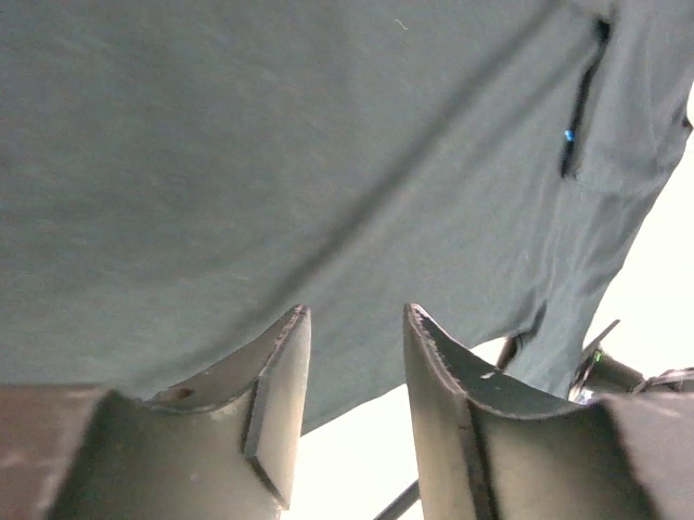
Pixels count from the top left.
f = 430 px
measured depth of the surface at (486, 179) (cm)	29.3
the black t-shirt at pixel (271, 161) z distance from camera (cm)	19.1
the black t-shirt at pixel (271, 161)–the surface at (34, 485) distance (cm)	17.2
the surface at (101, 148) range from camera (cm)	14.9
line length the surface at (424, 66) to the surface at (101, 148) (cm)	16.2
lens-to-surface at (265, 100) distance (cm)	17.8
closer one (the surface at (34, 485), the surface at (424, 66))	surface at (34, 485)
